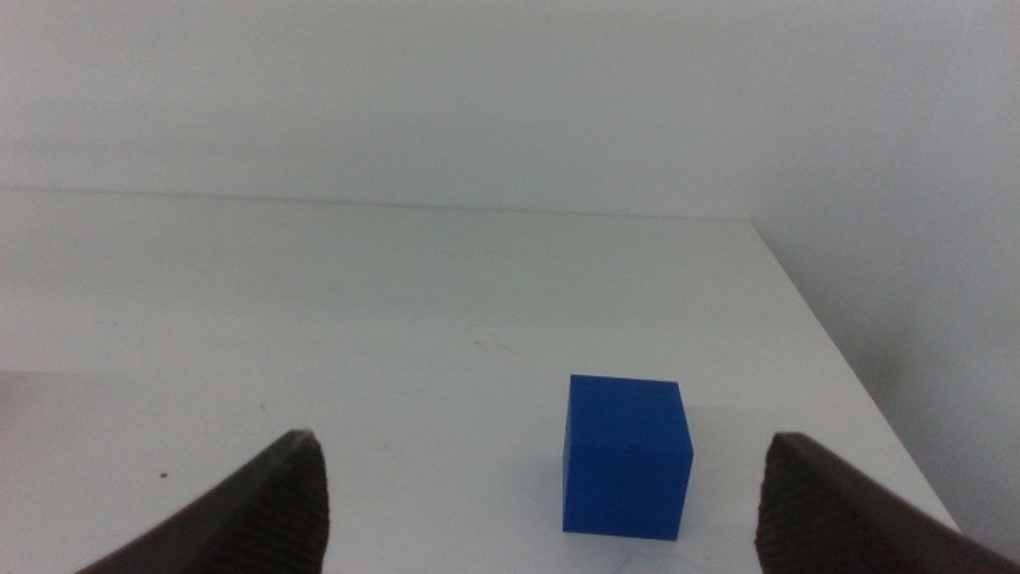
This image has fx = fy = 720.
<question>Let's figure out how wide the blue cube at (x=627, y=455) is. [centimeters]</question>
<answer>5.0</answer>
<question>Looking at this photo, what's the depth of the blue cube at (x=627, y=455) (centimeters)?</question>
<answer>28.6</answer>
